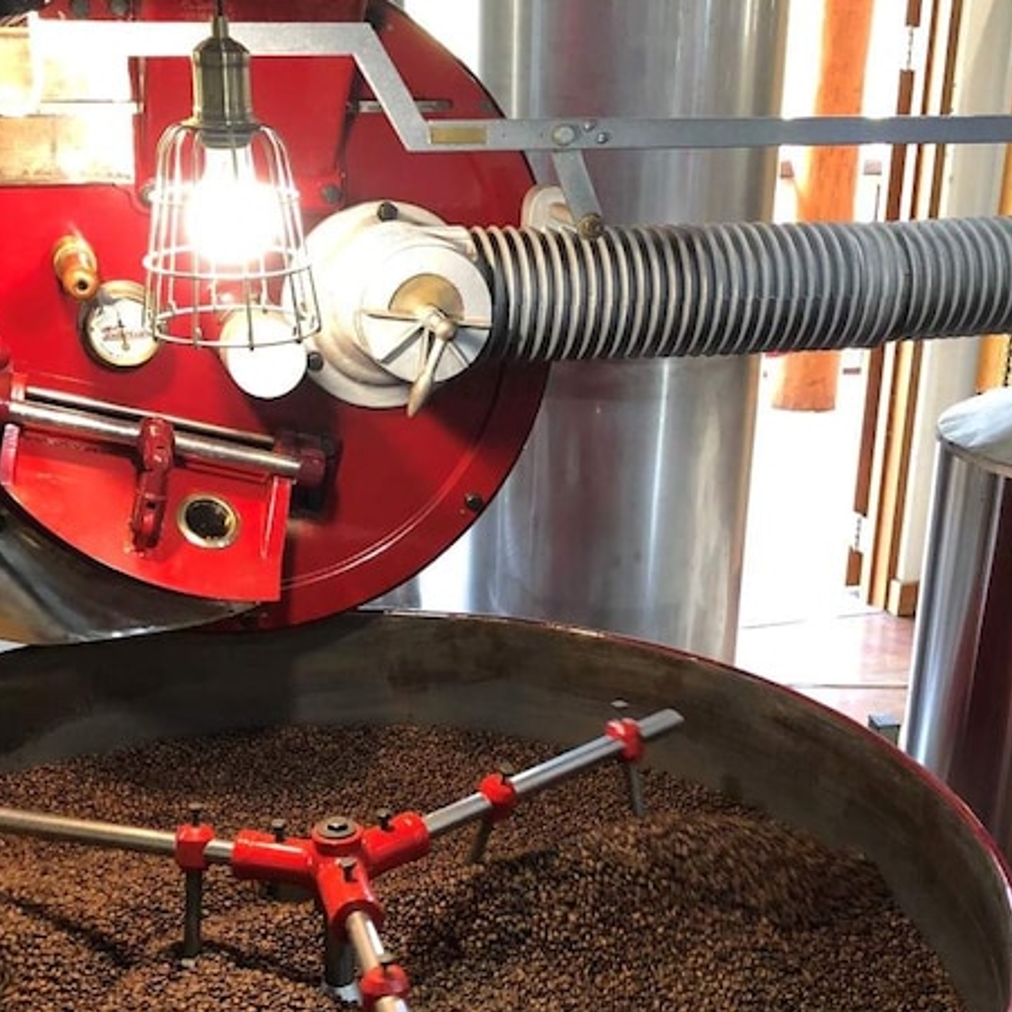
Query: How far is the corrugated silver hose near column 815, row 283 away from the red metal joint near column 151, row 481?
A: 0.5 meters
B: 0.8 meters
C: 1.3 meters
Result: B
